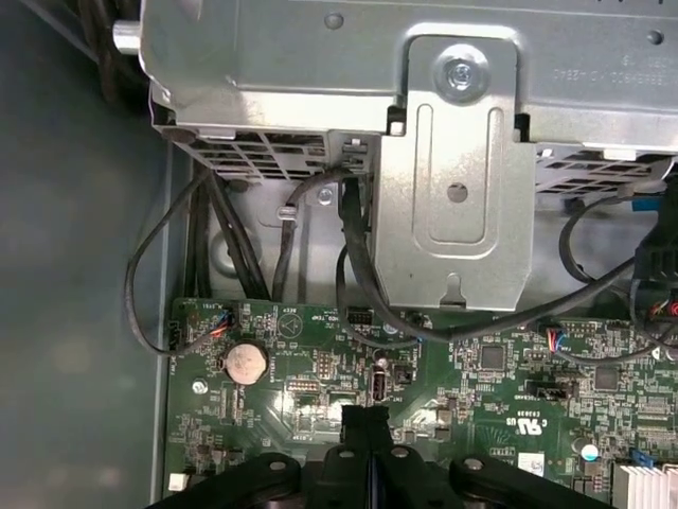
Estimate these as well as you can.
Seen from the camera, the spot at pixel 402,168 lies at a depth of 12.9 cm.
A string stretched from the spot at pixel 212,329 to the spot at pixel 214,433 would measure 6.0 cm.
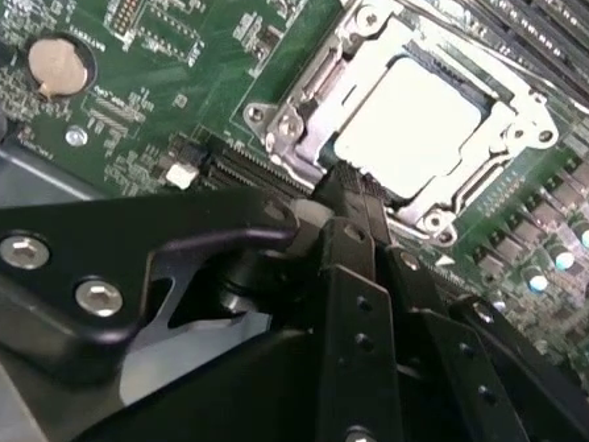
Seen from the camera, the spot at pixel 41,337 lies at a depth of 6.6 cm.
A string stretched from the spot at pixel 480,7 to the spot at pixel 260,4 would measure 7.3 cm.
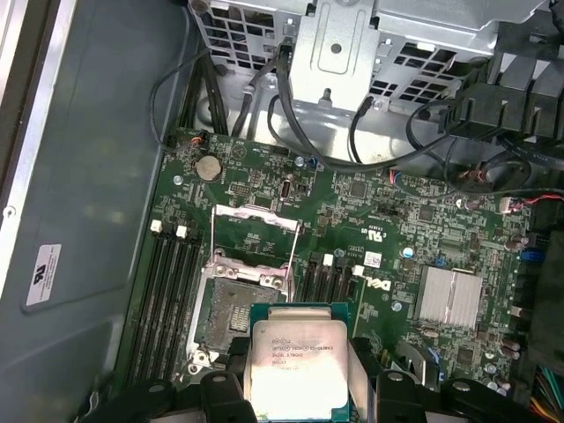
Seen from the camera, the spot at pixel 270,224 lies at a depth of 28.4 cm.
A string stretched from the spot at pixel 120,68 to the spot at pixel 491,120 would measure 22.2 cm.
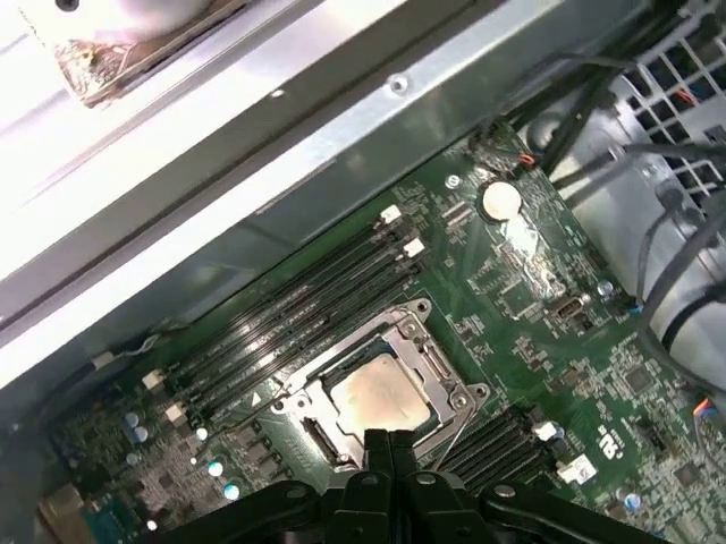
Seen from the camera, the spot at pixel 159,219 lies at a depth of 9.5 cm.
A string stretched from the spot at pixel 250,476 to the spot at pixel 441,509 would measure 17.5 cm.
